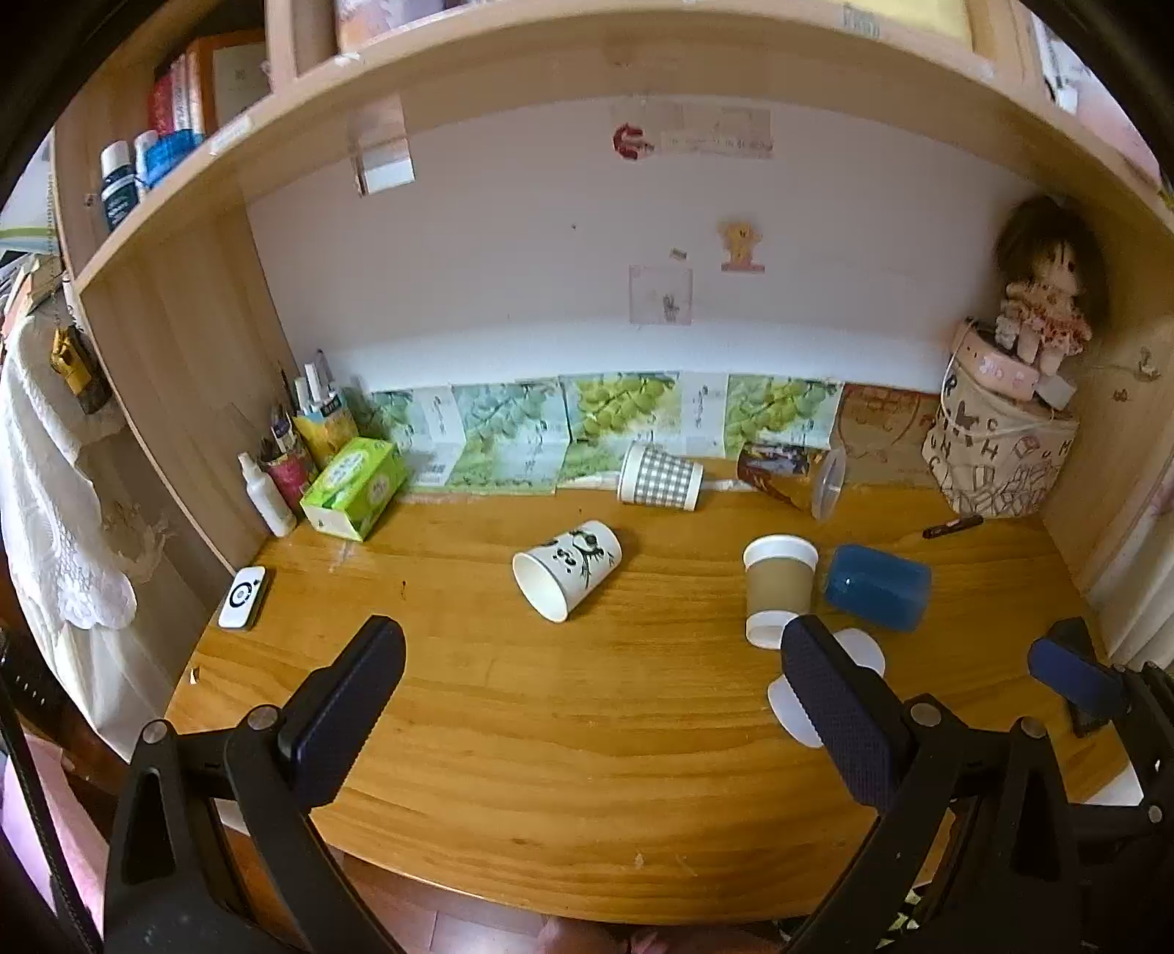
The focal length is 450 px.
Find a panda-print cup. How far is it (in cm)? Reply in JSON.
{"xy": [569, 569], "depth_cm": 38.1}
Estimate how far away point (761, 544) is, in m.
0.376
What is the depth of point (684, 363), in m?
0.522
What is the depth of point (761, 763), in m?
0.287
